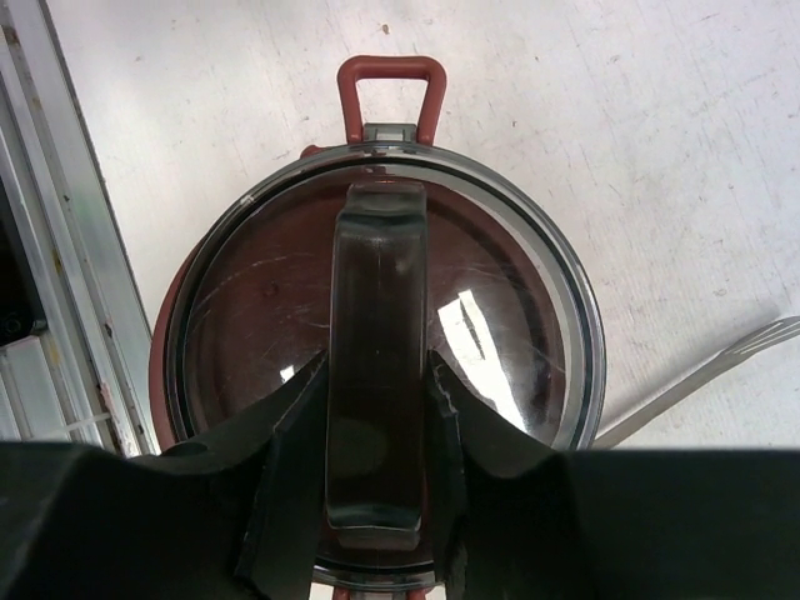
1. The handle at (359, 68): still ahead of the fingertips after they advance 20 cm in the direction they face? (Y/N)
N
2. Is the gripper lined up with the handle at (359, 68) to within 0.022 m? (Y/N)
N
